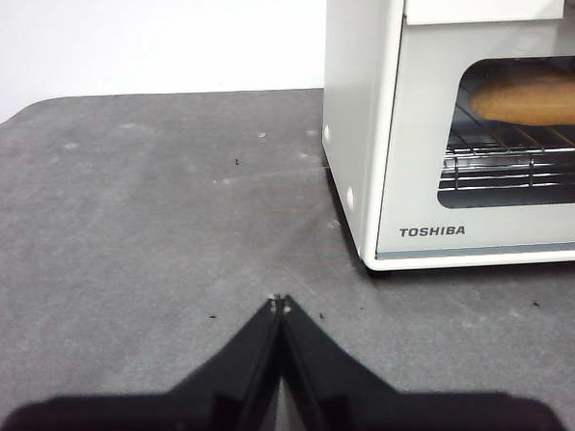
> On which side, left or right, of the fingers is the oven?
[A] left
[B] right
[B] right
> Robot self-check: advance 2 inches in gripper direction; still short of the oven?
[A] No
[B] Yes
[B] Yes
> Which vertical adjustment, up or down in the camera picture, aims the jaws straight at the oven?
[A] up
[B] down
[A] up
